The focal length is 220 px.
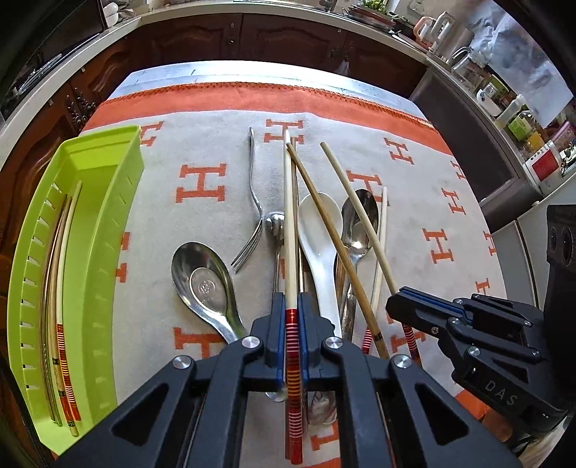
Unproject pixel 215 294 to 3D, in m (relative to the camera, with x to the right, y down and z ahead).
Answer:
(-0.052, 0.037, 0.153)

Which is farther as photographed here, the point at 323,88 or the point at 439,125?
the point at 439,125

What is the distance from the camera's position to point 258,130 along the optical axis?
230mm

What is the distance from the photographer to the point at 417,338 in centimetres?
17.2

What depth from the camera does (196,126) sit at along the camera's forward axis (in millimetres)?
216

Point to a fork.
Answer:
[259,220]

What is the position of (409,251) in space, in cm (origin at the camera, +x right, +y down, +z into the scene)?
(12.9, 0.7, 20.8)

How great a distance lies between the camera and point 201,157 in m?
0.20

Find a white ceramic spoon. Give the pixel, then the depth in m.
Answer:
(320,234), 0.182 m

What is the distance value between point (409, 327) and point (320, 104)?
1.008ft

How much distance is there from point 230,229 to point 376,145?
0.23 meters

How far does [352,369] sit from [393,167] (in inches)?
10.50

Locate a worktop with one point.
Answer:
(252, 36)

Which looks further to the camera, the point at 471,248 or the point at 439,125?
the point at 439,125

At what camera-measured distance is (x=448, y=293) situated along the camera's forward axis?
200 mm

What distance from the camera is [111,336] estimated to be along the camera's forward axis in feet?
0.39

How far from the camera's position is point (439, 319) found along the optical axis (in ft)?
0.34

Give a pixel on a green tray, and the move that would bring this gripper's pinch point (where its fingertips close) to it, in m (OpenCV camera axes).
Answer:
(108, 202), offset (-0.130, -0.066, -0.010)

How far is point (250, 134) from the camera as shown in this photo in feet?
0.73

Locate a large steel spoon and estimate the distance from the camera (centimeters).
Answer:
(203, 281), 15.5 centimeters

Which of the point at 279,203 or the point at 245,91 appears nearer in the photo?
the point at 279,203

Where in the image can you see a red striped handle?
[290, 223]

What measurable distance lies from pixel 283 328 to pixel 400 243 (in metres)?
0.17
